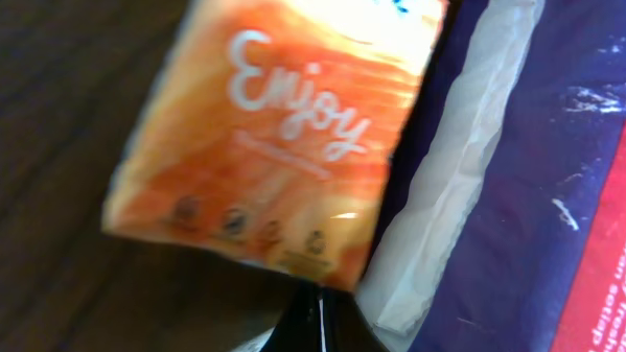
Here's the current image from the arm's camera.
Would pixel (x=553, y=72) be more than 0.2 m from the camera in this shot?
No.
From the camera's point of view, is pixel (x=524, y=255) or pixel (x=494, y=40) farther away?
Pixel (x=494, y=40).
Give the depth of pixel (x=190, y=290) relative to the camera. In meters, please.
Roughly 0.086 m.
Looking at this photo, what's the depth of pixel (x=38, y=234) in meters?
Roughly 0.073 m.
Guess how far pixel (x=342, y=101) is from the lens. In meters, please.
Roughly 0.068 m.
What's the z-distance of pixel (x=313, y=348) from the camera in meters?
Roughly 0.061 m.
